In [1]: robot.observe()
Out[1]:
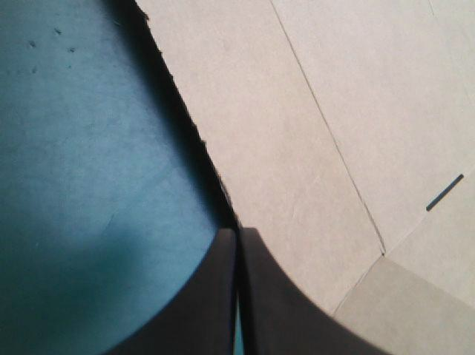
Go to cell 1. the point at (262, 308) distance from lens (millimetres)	73
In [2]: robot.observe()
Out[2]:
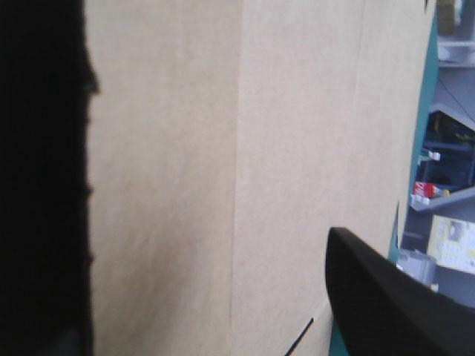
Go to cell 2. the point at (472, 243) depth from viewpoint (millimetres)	2244
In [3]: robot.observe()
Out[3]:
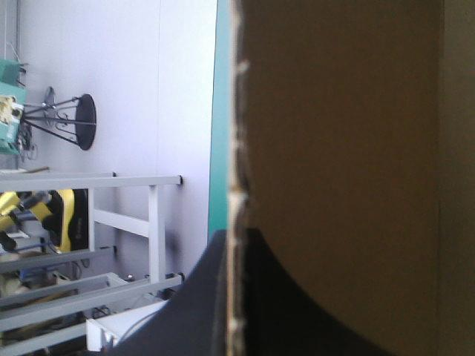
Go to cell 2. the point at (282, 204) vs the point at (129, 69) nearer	point at (129, 69)
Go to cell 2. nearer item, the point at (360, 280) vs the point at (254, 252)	point at (360, 280)
